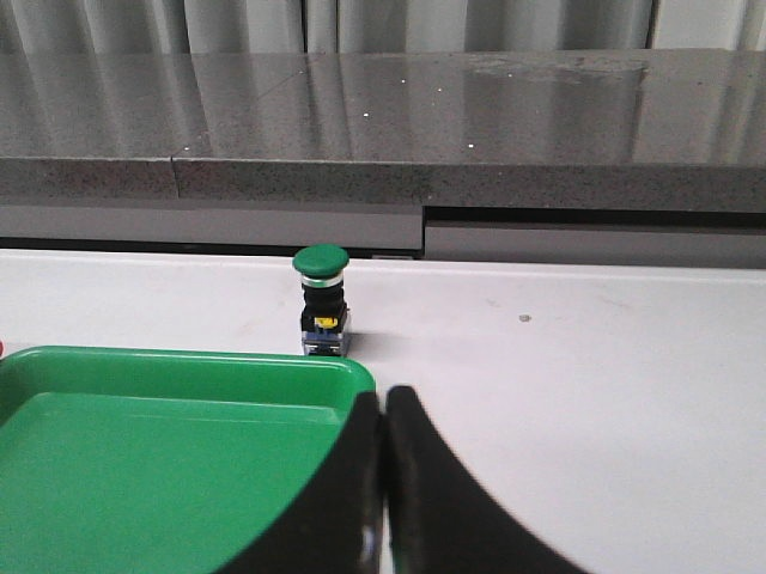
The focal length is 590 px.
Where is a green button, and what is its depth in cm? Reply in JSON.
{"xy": [320, 262], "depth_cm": 39.0}
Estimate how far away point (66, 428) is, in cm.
36.7
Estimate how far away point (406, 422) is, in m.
0.10
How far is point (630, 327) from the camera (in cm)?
44.8
